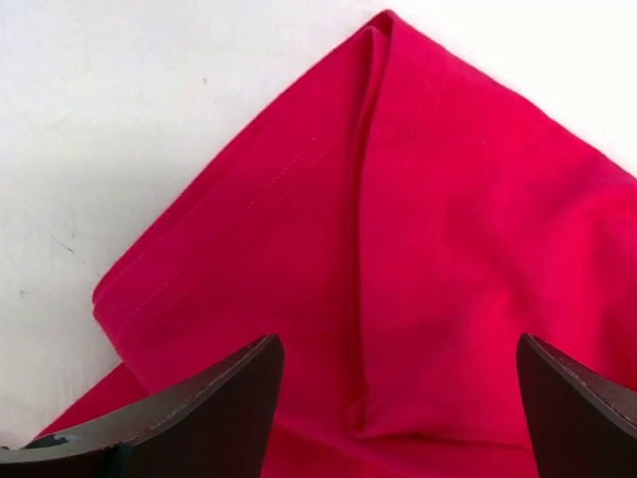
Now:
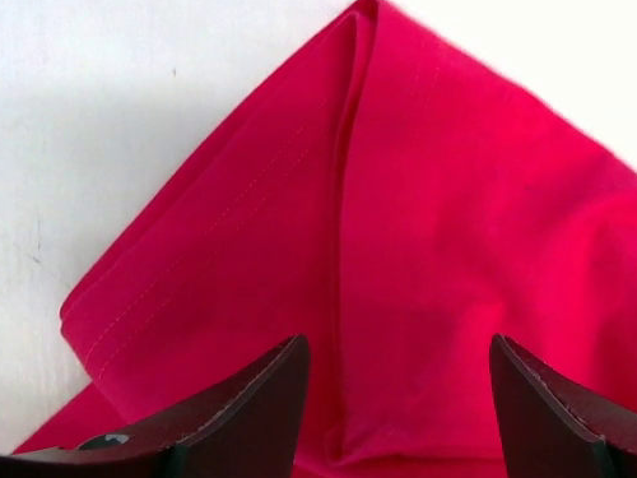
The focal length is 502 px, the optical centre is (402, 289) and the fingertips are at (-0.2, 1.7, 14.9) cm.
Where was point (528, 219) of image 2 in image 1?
[530, 213]
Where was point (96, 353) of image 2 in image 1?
[124, 336]
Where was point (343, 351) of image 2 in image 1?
[362, 332]
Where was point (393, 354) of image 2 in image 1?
[408, 336]
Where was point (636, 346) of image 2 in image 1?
out of view
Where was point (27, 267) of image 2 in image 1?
[60, 255]
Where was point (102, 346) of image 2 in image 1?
[129, 329]
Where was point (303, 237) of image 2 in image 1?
[322, 230]
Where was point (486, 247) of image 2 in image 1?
[492, 239]
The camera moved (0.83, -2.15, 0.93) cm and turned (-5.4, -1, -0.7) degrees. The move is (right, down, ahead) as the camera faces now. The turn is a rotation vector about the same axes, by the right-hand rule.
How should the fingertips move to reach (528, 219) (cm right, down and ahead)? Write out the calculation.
Match in image 1: (530, 213)
Lens distortion: small
Without the rotation = (530, 213) rotated by (5.4, 1, 0.7) degrees = (543, 165)
Disparity in y = 165 - 219 = -54 px
Pixels from centre = 165 - 289 = -124 px
Depth = (focal length · move down - pixels from centre · move ahead) / disparity = (502 · (-2.15) - (-124) · 0.93) / (-54) = (-1079.3 - (-115.32)) / (-54) = -963.98 / (-54) = 17.9 cm
Right of the camera = (x - centre x) · depth / focal length = (528 - 402) · 17.9 / 502 = 4.5 cm
Down from the camera = (y - centre y) · depth / focal length = (219 - 289) · 17.9 / 502 = -2.5 cm
Offset = (right, down, depth) - fingertips = (4.5, -2.5, 17.9) - (-0.2, 1.7, 14.9) = (4.7, -4.2, 3.0) cm
Between the fingers? no
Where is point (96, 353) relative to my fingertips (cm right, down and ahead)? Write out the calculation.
Match in image 1: (124, 336)
Lens distortion: small
Without the rotation = (124, 336) rotated by (5.4, 1, 0.7) degrees = (136, 285)
Disparity in y = 285 - 353 = -68 px
Pixels from centre = 285 - 289 = -4 px
Depth = (focal length · move down - pixels from centre · move ahead) / disparity = (502 · (-2.15) - (-4) · 0.93) / (-68) = (-1079.3 - (-3.72)) / (-68) = -1075.58 / (-68) = 15.8 cm
Right of the camera = (x - centre x) · depth / focal length = (96 - 402) · 15.8 / 502 = -9.6 cm
Down from the camera = (y - centre y) · depth / focal length = (353 - 289) · 15.8 / 502 = 2.0 cm
Offset = (right, down, depth) - fingertips = (-9.6, 2.0, 15.8) - (-0.2, 1.7, 14.9) = (-9.4, 0.3, 0.9) cm
Between the fingers? no
